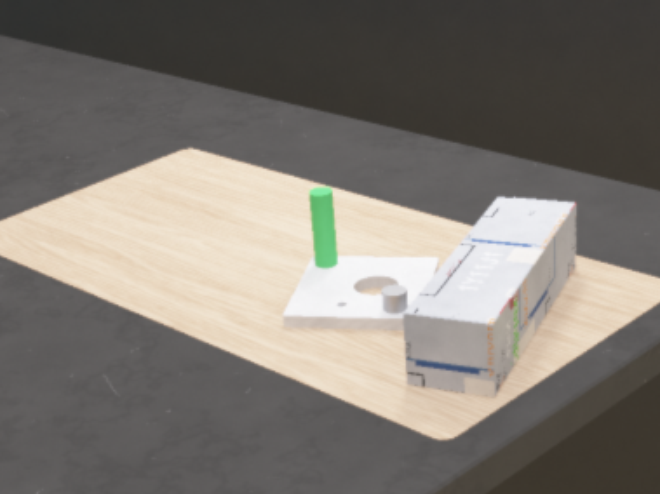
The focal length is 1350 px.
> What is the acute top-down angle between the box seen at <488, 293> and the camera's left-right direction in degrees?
About 66 deg.
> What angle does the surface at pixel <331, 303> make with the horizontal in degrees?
About 1 deg.
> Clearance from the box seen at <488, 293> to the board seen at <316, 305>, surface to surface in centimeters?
About 1.9 centimeters.
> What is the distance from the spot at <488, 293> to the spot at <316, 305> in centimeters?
About 15.9 centimeters.
